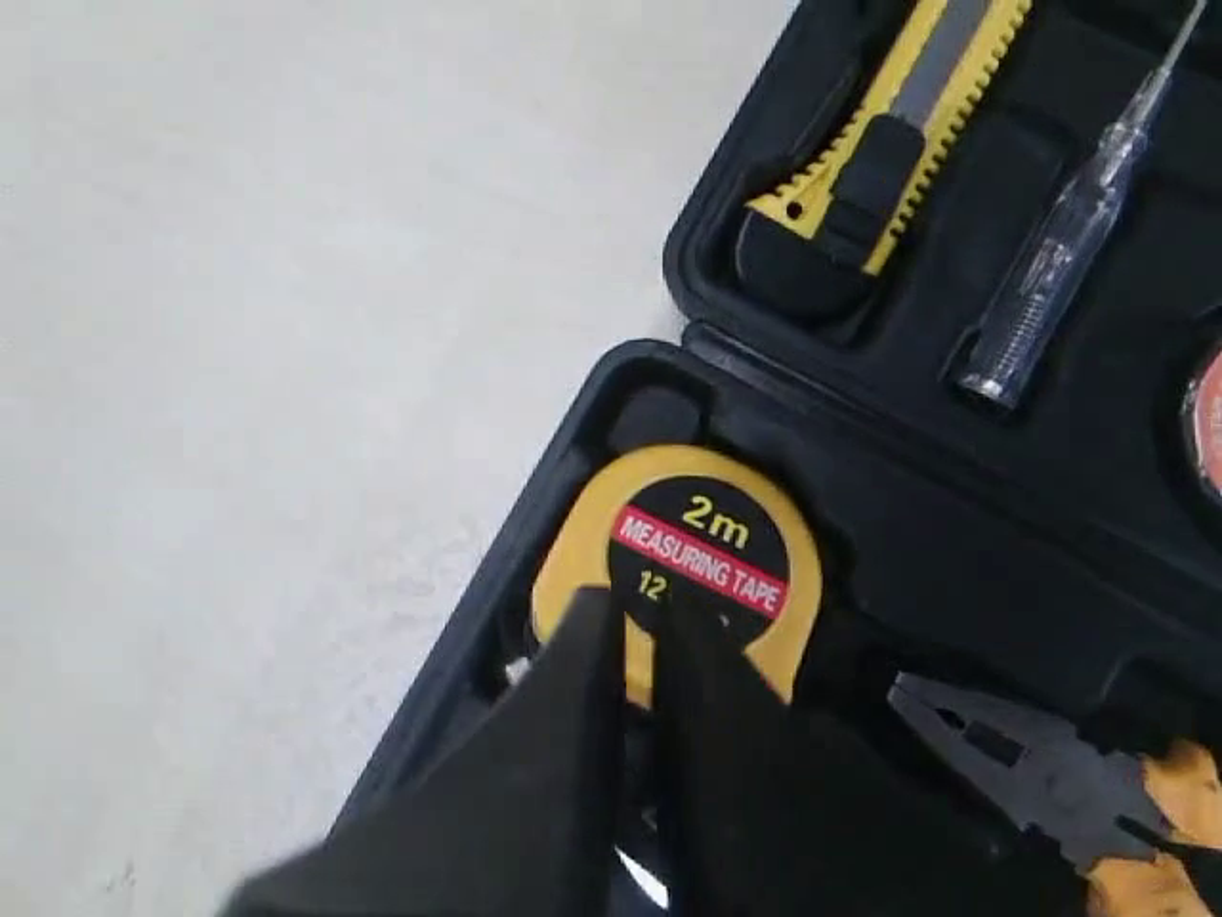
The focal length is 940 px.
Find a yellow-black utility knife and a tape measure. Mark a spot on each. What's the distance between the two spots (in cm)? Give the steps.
Yellow-black utility knife: at (821, 234), depth: about 22.6 cm
Tape measure: at (676, 516), depth: about 20.5 cm
Gap across the image: about 7.5 cm
Depth gap = 22.6 - 20.5 = 2.1 cm
Distance = sqrt(gap across the image^2 + depth gap^2) = sqrt(7.5^2 + 2.1^2) = 7.8 cm
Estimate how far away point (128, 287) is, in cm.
27.3
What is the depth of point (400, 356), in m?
0.260
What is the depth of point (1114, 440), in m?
0.214
